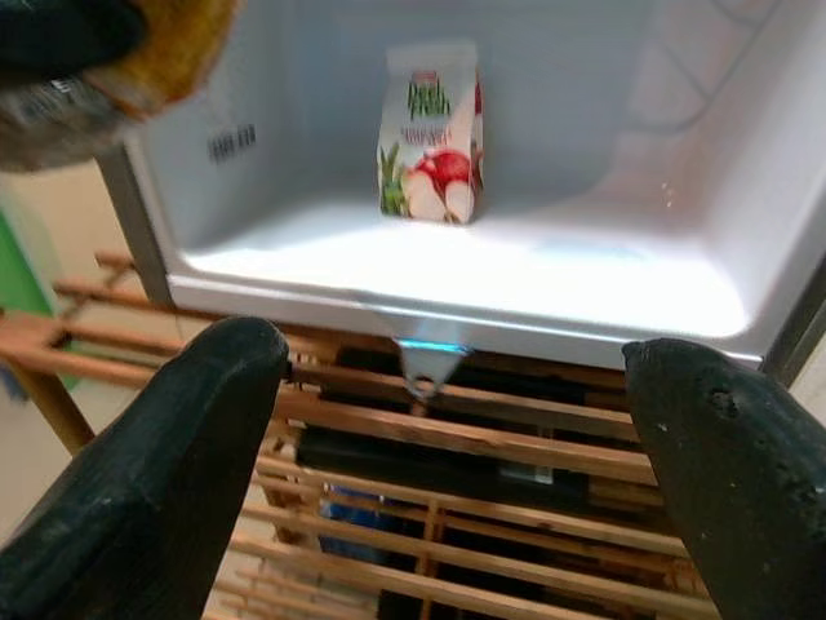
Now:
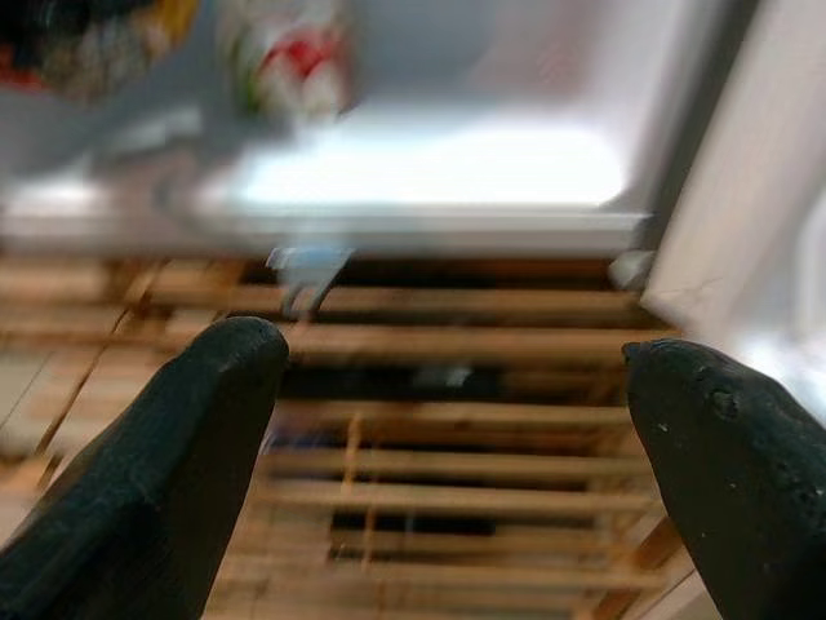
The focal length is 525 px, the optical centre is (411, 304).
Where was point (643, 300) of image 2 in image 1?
hidden
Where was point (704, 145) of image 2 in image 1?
out of view
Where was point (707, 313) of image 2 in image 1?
out of view
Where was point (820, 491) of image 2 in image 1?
on the gripper
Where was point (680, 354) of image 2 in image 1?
on the gripper
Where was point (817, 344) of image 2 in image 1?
out of view
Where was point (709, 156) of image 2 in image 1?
out of view
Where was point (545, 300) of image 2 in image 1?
hidden
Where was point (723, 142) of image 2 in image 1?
out of view
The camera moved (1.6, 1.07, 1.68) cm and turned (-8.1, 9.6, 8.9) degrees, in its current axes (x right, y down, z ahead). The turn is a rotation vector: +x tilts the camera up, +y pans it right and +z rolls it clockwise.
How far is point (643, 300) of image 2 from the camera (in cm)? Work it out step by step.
Same point in image 1: hidden, so can't triangulate
Depth by eye ≈ 25.5 cm
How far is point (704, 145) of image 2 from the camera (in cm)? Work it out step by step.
Same point in image 1: out of view, so can't triangulate
Depth by eye ≈ 20.2 cm
